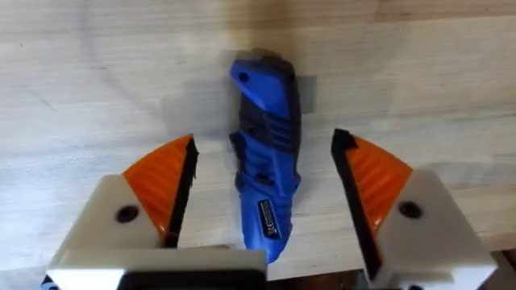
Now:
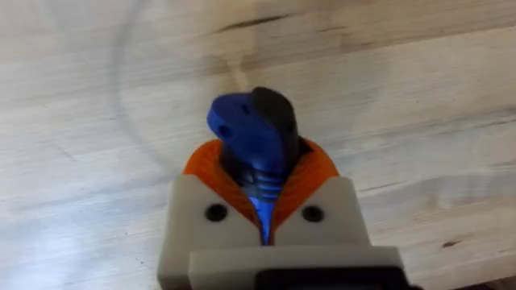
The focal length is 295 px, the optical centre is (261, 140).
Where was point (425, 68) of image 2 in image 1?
[459, 49]
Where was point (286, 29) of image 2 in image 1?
out of view
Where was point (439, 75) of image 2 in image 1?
[471, 58]
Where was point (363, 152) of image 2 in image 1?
[373, 131]
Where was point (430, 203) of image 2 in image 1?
hidden
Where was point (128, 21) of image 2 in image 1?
out of view
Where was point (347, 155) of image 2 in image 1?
[357, 132]
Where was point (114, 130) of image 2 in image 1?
[103, 80]
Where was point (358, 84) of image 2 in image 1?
[385, 59]
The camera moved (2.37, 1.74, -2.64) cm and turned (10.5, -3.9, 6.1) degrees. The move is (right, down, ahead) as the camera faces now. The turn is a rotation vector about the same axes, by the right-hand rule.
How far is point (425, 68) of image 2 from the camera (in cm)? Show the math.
Same point in image 1: (459, 49)
Lens distortion: small
Corrected for the turn = (459, 49) rotated by (-10.5, 3.9, -6.1) degrees = (471, 81)
Shift in x = 471 - 425 = 46 px
Pixels from centre = 471 - 261 = 210 px
Depth = (focal length * move right - pixels from centre * move ahead) / shift = (295 * 2.37 - 210 * (-2.64)) / 46 = (699.15 - (-554.4)) / 46 = 1253.55 / 46 = 27.3 cm
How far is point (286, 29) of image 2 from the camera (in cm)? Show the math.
Same point in image 1: out of view, so can't triangulate
Depth by eye: about 24.3 cm
